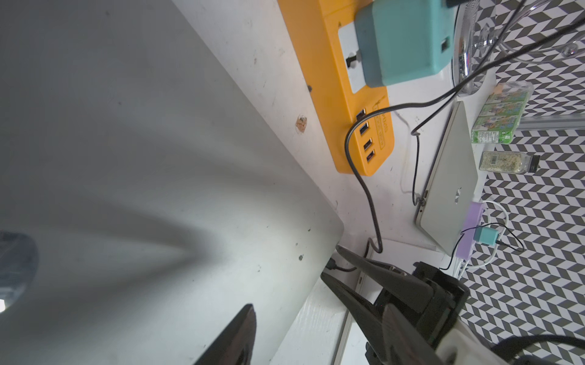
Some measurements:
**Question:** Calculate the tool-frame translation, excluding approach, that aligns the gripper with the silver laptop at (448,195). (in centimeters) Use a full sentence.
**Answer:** The alignment correction needed for the silver laptop at (448,195) in the gripper's own frame is 27 cm to the right and 9 cm down.

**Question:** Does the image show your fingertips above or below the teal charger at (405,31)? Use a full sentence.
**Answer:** The fingertips appear below the teal charger at (405,31) in the image.

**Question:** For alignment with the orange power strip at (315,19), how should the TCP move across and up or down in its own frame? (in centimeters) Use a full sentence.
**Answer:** To center the orange power strip at (315,19) on the tool axis, the gripper moves 1 cm to the right and 12 cm up.

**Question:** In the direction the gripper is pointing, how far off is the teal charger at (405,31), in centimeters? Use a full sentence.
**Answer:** Along the tool axis, the teal charger at (405,31) sits beyond the tool tip by 7 cm.

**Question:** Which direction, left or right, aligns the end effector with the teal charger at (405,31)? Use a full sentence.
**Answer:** With respect to the fingers, the teal charger at (405,31) is located on the right.

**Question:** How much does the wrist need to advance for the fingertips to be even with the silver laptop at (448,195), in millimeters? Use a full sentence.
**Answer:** The approach-axis offset between the TCP and the silver laptop at (448,195) is 277 mm.

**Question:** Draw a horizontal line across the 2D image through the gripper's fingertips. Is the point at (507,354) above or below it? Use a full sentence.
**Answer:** The point at (507,354) appears below the gripper's fingertips in the 2D image.

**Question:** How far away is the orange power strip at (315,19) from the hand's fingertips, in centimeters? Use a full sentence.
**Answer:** The Euclidean distance from the gripper fingertips to the orange power strip at (315,19) is 14 cm.

